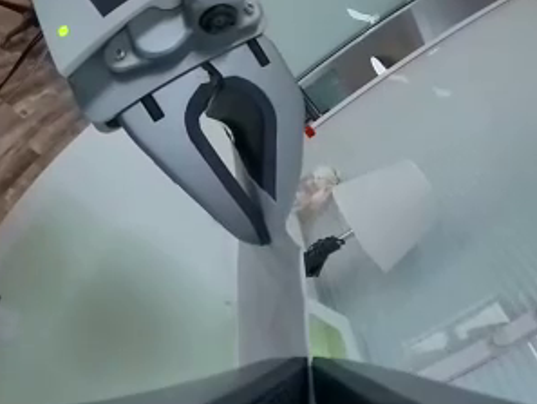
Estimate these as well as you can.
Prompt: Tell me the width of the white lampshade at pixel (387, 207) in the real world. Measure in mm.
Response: Approximately 141 mm.

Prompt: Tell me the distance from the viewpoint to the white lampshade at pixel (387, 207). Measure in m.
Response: Approximately 0.418 m.

